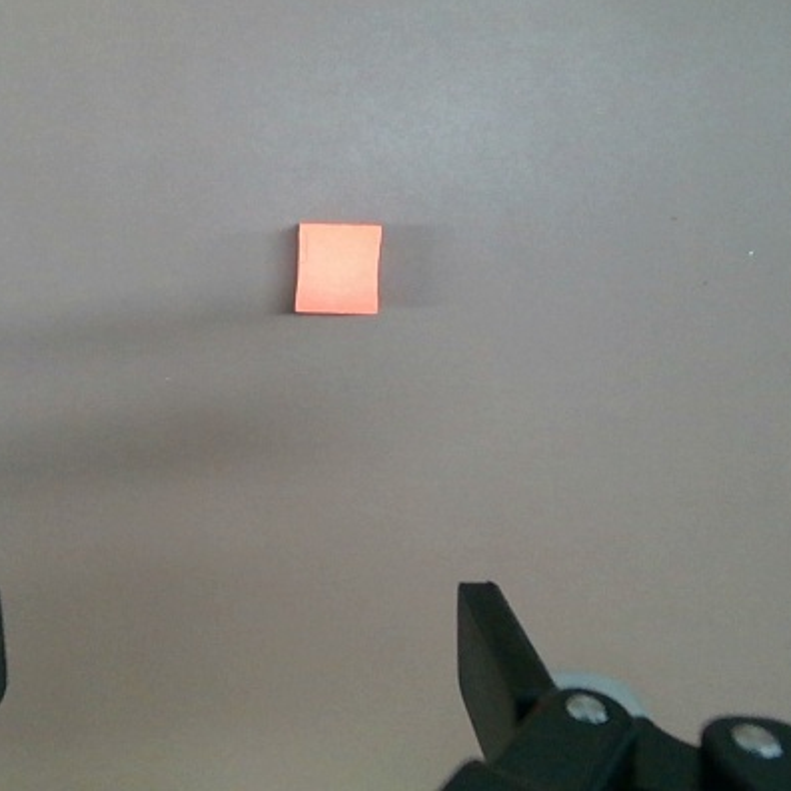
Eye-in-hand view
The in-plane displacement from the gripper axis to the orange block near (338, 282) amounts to 0.054 m to the right and 0.037 m up.
